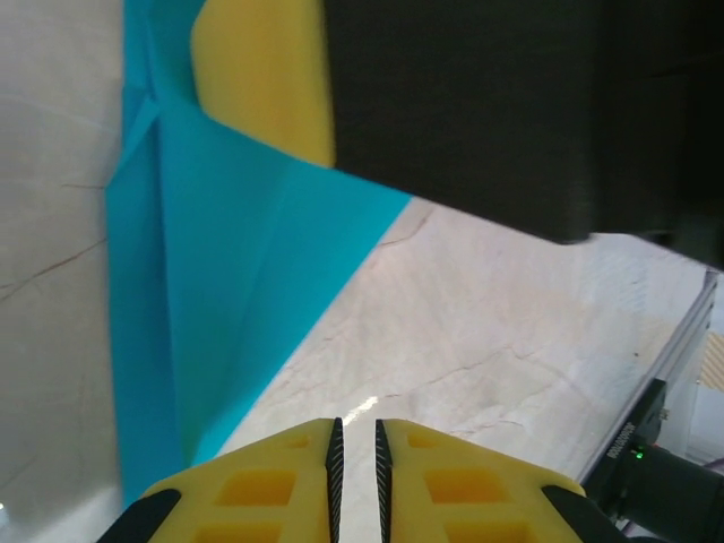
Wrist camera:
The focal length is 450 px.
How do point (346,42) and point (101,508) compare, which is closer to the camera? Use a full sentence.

Out of point (346,42) and point (101,508), closest to the camera is point (346,42).

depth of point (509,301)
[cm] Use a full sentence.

The camera is separated from point (509,301) by 18.8 cm.

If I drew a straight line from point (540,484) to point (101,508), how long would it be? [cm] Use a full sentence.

The 3D distance between point (540,484) and point (101,508) comes to 8.4 cm.

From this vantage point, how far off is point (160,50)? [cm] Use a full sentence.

The camera is separated from point (160,50) by 7.8 cm.

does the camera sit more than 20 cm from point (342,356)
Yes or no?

No.

